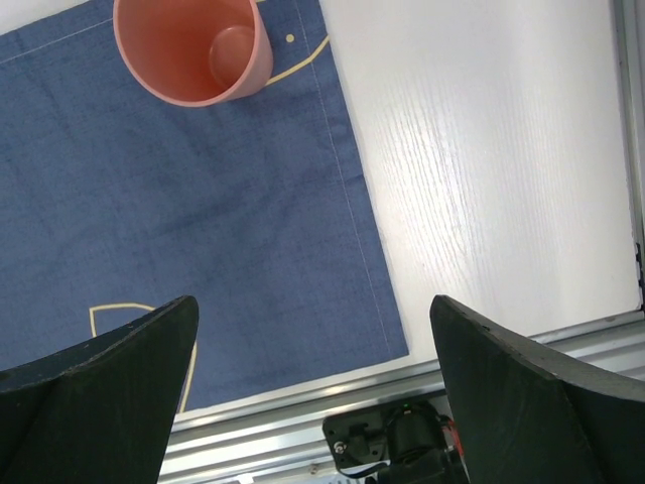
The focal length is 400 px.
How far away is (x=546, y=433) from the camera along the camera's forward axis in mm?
74

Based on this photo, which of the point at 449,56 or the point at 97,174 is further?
the point at 97,174

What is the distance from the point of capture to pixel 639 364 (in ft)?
1.375

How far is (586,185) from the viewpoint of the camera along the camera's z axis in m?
0.370

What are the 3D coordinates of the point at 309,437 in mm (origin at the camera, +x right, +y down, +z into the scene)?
(-15, 228, 467)

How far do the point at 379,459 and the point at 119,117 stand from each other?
45.9 centimetres

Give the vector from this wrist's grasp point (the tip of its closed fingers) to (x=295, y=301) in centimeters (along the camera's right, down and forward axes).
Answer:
(-2.4, 3.9, 26.4)

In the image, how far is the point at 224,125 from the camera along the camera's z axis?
1.195ft

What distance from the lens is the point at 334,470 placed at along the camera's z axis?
47.4 centimetres

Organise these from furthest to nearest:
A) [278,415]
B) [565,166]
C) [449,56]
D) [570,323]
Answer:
[278,415] > [570,323] > [565,166] > [449,56]

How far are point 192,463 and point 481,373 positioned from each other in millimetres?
493

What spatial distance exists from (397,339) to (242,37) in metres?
0.328

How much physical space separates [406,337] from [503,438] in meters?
0.339

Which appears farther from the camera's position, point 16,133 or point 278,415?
point 278,415

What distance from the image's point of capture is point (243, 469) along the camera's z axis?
0.484m

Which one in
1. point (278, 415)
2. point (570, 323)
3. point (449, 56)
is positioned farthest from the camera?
point (278, 415)

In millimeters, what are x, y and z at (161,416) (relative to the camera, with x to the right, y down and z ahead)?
(-47, 50, 114)

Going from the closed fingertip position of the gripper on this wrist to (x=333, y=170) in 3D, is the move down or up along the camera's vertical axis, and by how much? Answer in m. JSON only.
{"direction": "up", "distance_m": 0.090}

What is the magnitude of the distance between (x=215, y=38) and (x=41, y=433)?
35.1 centimetres

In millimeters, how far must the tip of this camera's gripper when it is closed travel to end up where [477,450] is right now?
72

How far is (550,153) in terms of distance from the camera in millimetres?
362

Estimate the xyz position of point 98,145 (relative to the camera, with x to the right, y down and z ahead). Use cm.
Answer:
(-21.4, -9.5, 37.4)

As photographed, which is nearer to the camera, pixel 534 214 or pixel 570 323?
pixel 534 214

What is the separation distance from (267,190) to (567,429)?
1.104 ft

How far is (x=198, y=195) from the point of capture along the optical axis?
1.259ft

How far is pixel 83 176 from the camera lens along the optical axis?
38.3 centimetres

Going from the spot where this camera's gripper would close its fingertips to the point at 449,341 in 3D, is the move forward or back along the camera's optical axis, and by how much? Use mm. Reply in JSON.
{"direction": "back", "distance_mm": 21}
